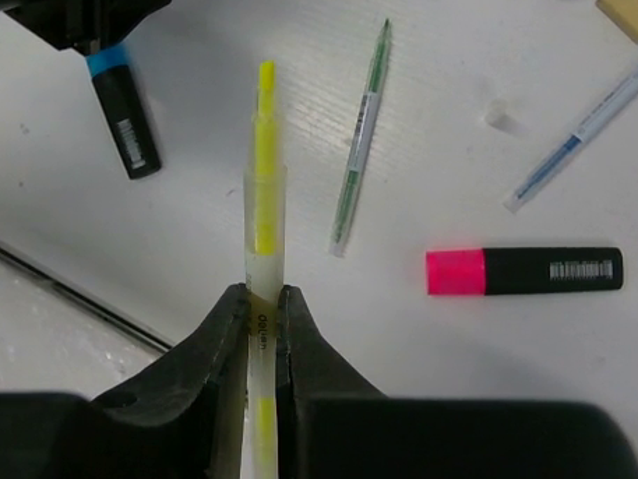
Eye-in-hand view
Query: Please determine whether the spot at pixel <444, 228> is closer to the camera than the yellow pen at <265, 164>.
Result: Nope
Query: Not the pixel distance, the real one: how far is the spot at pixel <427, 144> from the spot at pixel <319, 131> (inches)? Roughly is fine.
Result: ~3 inches
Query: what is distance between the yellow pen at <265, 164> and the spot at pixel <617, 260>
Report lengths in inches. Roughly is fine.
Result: About 10 inches, straight-line.
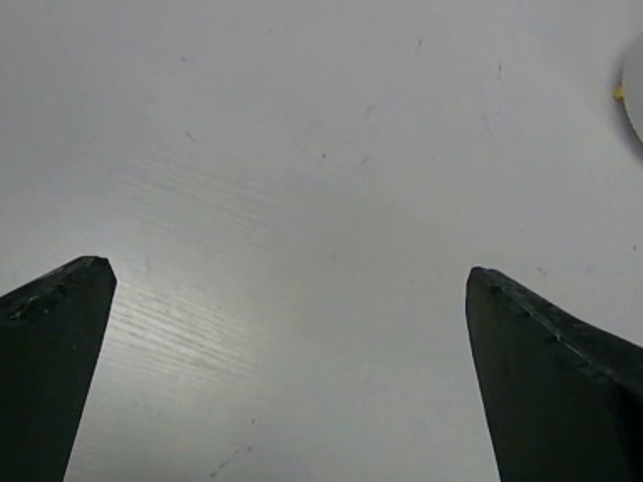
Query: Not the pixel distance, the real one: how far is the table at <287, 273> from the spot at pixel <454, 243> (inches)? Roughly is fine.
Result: ~5 inches
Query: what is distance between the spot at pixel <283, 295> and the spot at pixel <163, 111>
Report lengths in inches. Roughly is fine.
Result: About 6 inches, straight-line.
